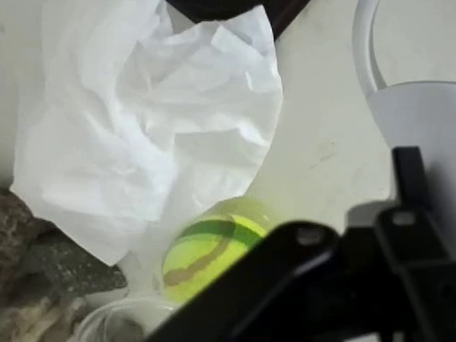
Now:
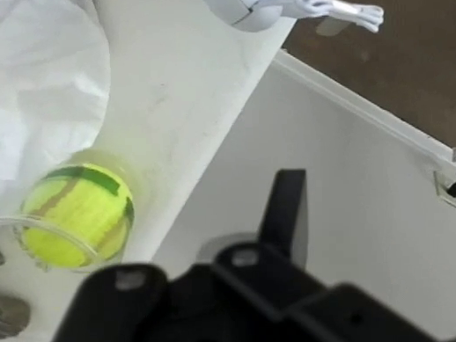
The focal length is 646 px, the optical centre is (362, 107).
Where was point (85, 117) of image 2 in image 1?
[241, 163]
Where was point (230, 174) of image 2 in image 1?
hidden
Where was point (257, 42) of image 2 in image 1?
hidden
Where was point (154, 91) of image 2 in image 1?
[320, 149]
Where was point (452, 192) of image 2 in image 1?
out of view
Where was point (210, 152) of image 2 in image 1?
hidden
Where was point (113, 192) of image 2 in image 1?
hidden
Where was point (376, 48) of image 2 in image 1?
out of view
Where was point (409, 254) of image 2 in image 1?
out of view
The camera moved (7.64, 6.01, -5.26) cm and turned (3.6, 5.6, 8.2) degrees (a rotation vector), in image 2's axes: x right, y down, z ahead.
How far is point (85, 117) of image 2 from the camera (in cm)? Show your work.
Match in image 1: (241, 163)
Lens distortion: small
With the camera's turn undone = (241, 163) rotated by (-3.6, -5.6, -8.2) degrees = (186, 228)
Shift in y = 228 - 117 = 111 px
Pixels from centre = 228 - 107 = 121 px
Depth = (focal length * move down - pixels from centre * move ahead) / shift = (646 * 6.01 - 121 * (-5.26)) / 111 = (3882.46 - (-636.46)) / 111 = 4518.92 / 111 = 40.7 cm
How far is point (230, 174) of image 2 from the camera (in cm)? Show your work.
Match in image 1: hidden, so can't triangulate
Depth by eye ~ 117.3 cm
